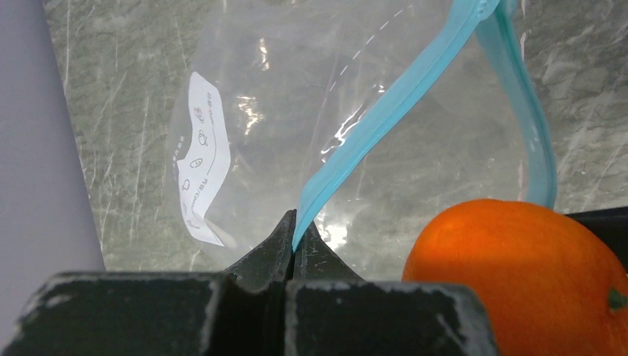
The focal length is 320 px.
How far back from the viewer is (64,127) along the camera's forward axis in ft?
1.349

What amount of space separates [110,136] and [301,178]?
9.93 inches

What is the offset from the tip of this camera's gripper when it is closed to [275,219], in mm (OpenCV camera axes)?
(-35, 25, 196)

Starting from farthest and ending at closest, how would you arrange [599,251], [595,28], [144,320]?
[595,28], [599,251], [144,320]

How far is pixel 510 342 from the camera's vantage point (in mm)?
90

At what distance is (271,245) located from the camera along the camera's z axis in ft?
0.329

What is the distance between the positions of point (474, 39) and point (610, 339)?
23.4 centimetres

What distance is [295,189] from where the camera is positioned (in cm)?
33.1

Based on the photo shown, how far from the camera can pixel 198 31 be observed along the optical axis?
12.93 inches

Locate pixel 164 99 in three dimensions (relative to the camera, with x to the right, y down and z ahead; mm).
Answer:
(-168, -91, 358)

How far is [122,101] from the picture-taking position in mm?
376

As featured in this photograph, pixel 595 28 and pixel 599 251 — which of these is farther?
pixel 595 28

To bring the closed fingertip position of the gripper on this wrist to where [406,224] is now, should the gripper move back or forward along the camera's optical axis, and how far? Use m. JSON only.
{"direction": "forward", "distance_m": 0.154}

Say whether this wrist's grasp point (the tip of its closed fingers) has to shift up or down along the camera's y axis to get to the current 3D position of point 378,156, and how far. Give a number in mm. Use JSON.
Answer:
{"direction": "up", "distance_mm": 39}

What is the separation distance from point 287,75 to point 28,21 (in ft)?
1.134

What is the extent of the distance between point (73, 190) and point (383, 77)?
41.8 cm

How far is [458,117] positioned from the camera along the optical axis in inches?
10.70

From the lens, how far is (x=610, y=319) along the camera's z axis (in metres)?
0.092

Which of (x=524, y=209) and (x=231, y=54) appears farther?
(x=231, y=54)

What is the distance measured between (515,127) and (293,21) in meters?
0.215

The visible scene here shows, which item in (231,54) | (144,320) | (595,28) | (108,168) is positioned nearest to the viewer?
(144,320)

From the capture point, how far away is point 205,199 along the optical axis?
0.368 m

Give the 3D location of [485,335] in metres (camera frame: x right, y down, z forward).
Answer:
(0.017, 0.015, 0.031)

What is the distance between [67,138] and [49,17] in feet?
0.476

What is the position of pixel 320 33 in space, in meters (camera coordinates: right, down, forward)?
(0.007, -0.135, 0.292)

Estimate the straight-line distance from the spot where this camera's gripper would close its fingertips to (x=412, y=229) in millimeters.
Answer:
186
